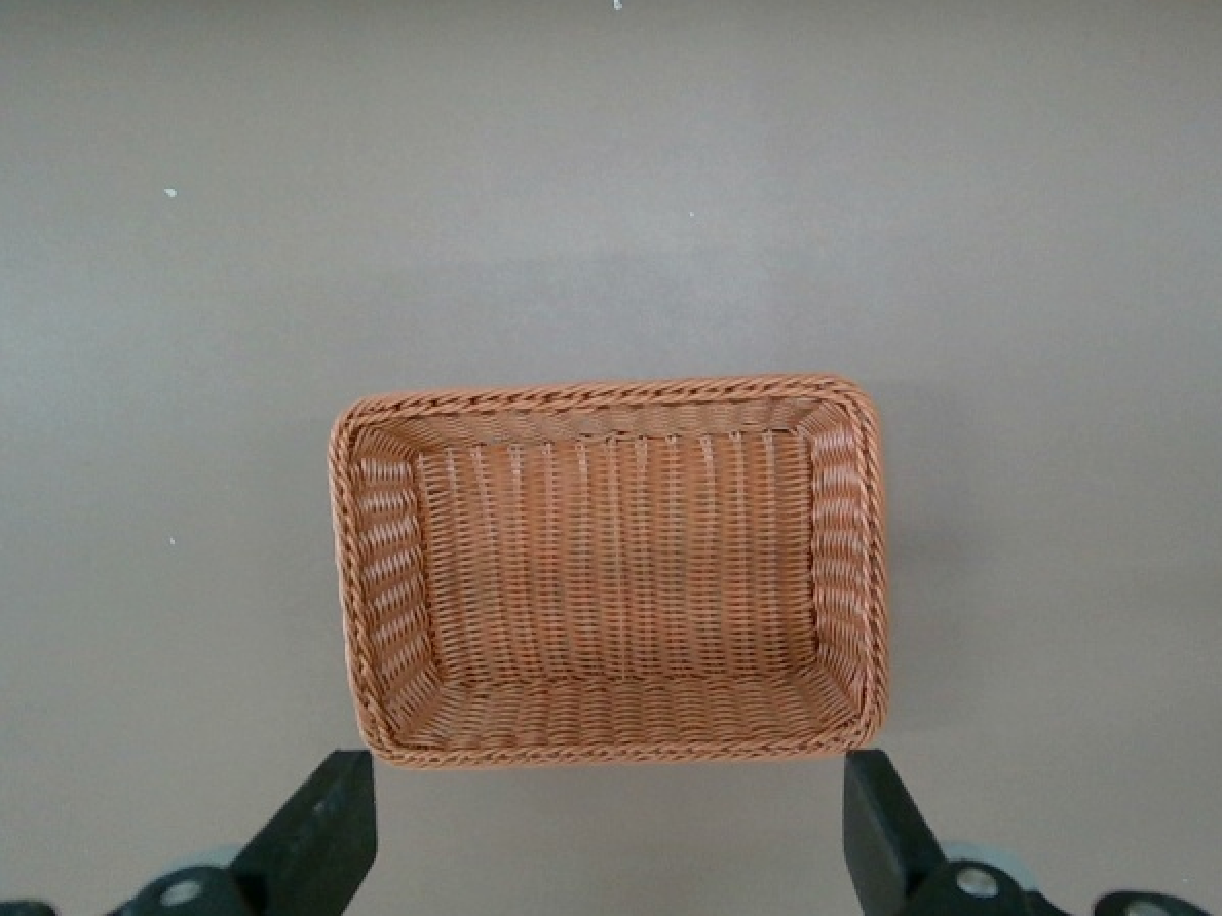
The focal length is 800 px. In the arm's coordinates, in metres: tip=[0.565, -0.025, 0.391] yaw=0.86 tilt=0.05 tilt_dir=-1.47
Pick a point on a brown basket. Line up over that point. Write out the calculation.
Brown basket: at (598, 571)
Spot straight below the gripper: (666, 487)
Error right in the picture ≈ -0.048 m
Error up in the picture ≈ -0.059 m
Picture right, in the arm's axes = (cos(yaw), sin(yaw)) = (cos(0.86), sin(0.86)) = (0.652, 0.758)
Picture up, in the arm's axes = (-sin(yaw), cos(yaw)) = (-0.758, 0.652)
Move = error right · picture right + error up · picture up = -0.048 · (0.652, 0.758) + (-0.059) · (-0.758, 0.652) = (0.013, -0.075) m
New position = tip + move = (0.565, -0.025) + (0.013, -0.075) = (0.578, -0.100) m
Length of the move = √(0.013² + (-0.075)²) = 0.076 m
Lined up already (within 0.02 m)? 0.076 ≥ 0.02, so no
